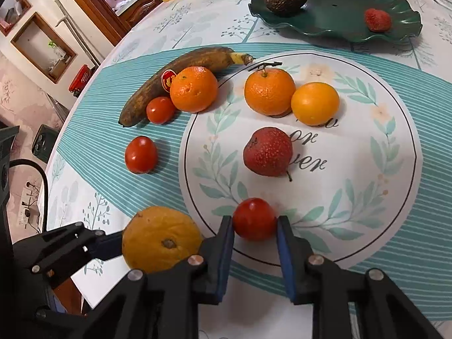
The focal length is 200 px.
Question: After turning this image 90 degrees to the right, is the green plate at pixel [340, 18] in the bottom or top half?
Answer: Bottom.

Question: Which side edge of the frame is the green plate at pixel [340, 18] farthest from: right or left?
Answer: Left.

